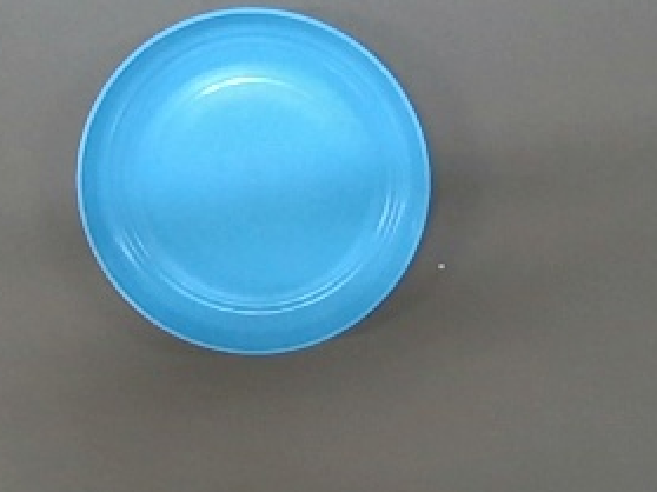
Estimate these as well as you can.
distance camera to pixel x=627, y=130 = 53.8 centimeters
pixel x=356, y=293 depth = 53.4 centimeters
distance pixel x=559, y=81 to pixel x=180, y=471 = 33.0 centimeters
